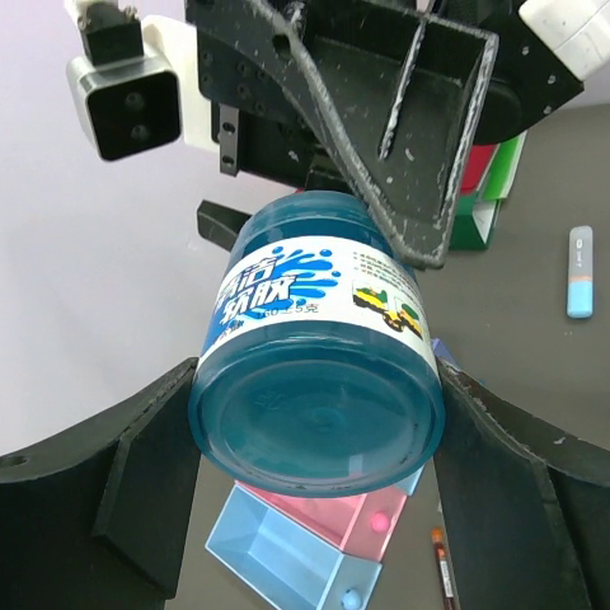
The longest measurement of the blue-capped bottle at (x=315, y=394) is around 83 mm.
The true width of the blue-capped bottle at (x=315, y=394) is 55 mm.
